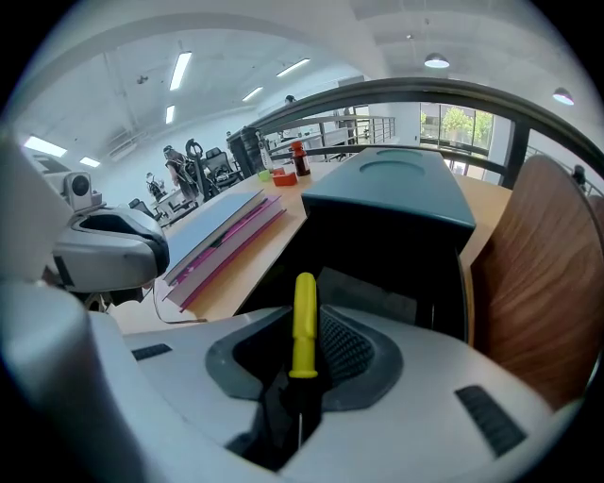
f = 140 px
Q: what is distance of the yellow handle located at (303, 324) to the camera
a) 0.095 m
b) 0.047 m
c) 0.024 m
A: a)
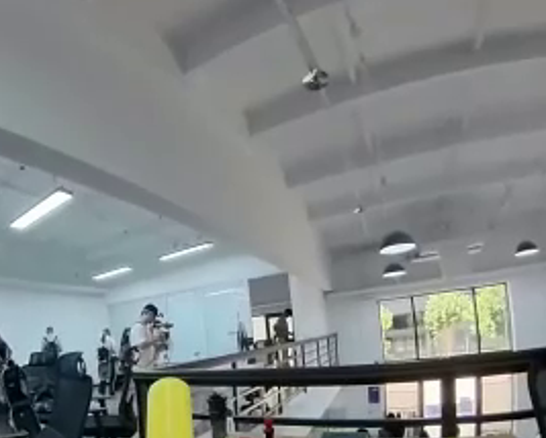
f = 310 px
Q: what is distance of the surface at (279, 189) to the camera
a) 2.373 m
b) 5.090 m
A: b)
